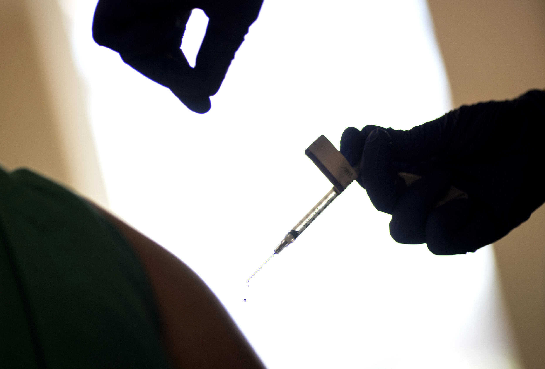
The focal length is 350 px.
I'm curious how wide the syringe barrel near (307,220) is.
0.5 centimetres.
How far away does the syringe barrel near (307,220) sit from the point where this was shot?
22.7 centimetres.
